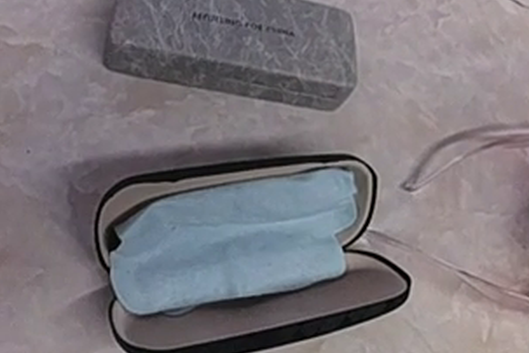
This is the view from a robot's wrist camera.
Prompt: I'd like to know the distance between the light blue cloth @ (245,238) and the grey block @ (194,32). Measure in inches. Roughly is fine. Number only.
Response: 5

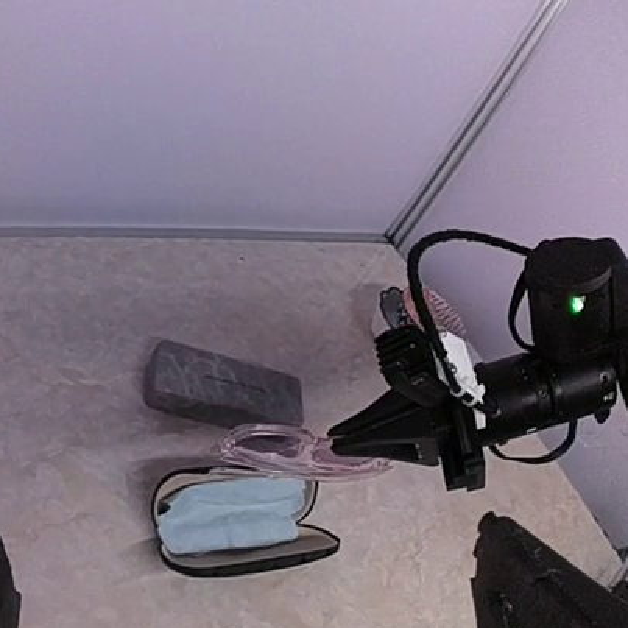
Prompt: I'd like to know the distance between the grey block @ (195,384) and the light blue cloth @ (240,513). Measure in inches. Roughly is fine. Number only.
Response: 5

